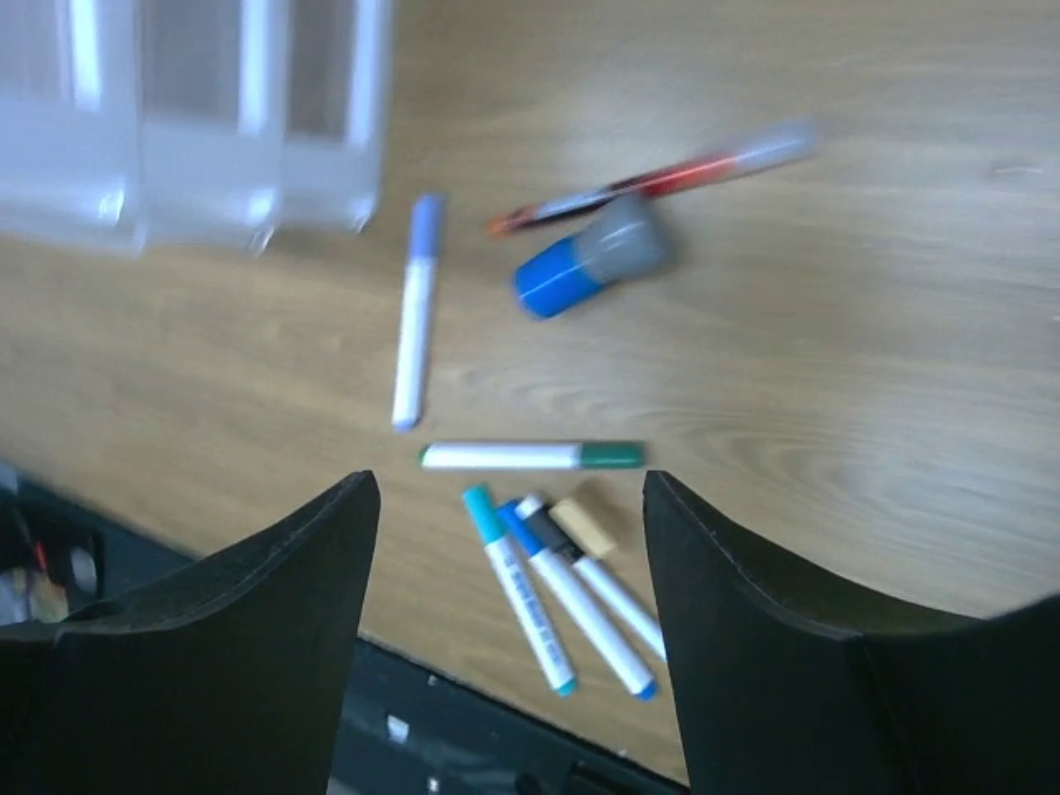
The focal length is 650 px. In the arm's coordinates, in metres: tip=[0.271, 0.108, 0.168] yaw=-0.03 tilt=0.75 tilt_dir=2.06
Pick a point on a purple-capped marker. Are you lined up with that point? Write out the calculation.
Purple-capped marker: pixel (428, 211)
Where the gripper would land if it went straight down: (672, 365)
Gap right in the picture ≈ -0.121 m
Gap up in the picture ≈ 0.070 m
Picture right, in the arm's axes = (cos(yaw), sin(yaw)) = (cos(-0.03), sin(-0.03)) = (1.000, -0.030)
Picture up, in the arm's axes = (-sin(yaw), cos(yaw)) = (0.030, 1.000)
Move = gap right × picture right + gap up × picture up = -0.121 × (1.000, -0.030) + 0.070 × (0.030, 1.000) = (-0.119, 0.074) m
Target = tip + move = (0.271, 0.108) + (-0.119, 0.074) = (0.152, 0.182) m
Distance to move = √((-0.119)² + 0.074²) = 0.140 m
Lined up (within 0.02 m)? 0.140 ≥ 0.02, so no
